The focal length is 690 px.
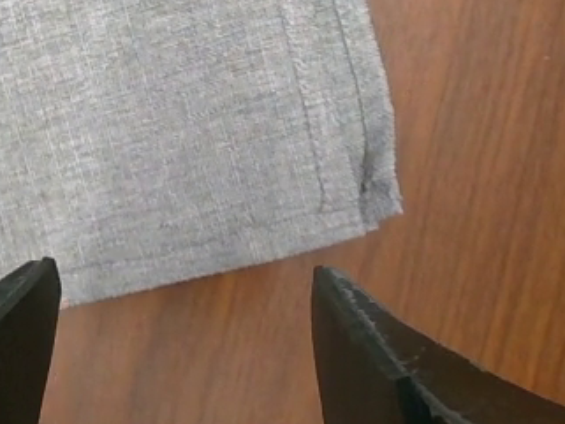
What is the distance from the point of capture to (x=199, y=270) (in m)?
0.21

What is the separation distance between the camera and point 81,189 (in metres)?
0.21

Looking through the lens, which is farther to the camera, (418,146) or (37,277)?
(418,146)

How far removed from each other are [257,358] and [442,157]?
3.44 inches

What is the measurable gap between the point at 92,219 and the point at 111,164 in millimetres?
18

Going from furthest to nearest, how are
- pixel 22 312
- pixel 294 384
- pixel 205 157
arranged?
pixel 294 384, pixel 205 157, pixel 22 312

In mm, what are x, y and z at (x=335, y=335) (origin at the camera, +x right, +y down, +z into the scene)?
(9, 21, 123)

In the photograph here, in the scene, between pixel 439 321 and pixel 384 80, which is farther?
pixel 439 321

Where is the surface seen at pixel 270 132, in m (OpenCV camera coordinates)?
(-0.004, -0.024, 0.209)

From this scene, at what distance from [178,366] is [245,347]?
0.073 ft

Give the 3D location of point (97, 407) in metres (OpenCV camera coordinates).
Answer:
(-0.060, 0.063, 0.220)

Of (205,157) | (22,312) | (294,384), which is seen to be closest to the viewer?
(22,312)

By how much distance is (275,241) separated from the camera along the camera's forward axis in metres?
0.21

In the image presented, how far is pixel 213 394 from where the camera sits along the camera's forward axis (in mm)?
226

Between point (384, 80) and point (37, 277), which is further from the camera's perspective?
point (384, 80)

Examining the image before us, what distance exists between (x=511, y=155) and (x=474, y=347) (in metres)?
0.06

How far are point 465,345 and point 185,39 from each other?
13.5cm

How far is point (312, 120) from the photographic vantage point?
0.689 ft

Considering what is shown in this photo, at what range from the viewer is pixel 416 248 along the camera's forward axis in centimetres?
22.7

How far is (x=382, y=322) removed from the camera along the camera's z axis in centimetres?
11.2

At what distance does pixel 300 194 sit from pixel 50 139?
78 millimetres

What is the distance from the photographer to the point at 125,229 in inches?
8.25

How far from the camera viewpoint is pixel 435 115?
0.22m
